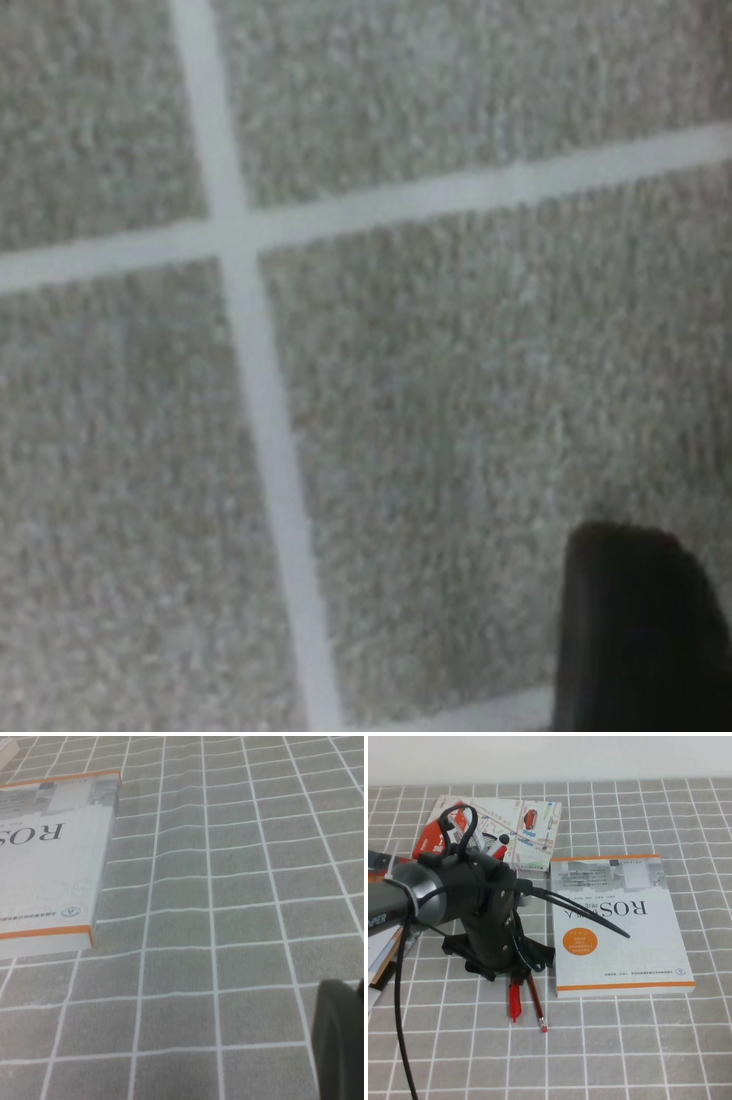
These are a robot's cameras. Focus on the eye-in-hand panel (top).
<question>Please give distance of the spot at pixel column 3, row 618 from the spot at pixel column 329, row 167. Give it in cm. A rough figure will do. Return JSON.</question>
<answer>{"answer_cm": 4}</answer>
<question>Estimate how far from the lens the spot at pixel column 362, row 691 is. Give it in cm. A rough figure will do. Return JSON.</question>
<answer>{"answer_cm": 12}</answer>
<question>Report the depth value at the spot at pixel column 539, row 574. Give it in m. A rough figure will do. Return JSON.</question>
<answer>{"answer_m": 0.12}</answer>
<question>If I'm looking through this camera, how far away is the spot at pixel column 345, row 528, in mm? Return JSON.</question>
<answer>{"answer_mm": 117}</answer>
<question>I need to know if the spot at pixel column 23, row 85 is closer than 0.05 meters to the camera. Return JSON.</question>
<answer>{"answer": false}</answer>
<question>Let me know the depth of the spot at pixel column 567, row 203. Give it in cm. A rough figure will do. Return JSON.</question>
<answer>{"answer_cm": 11}</answer>
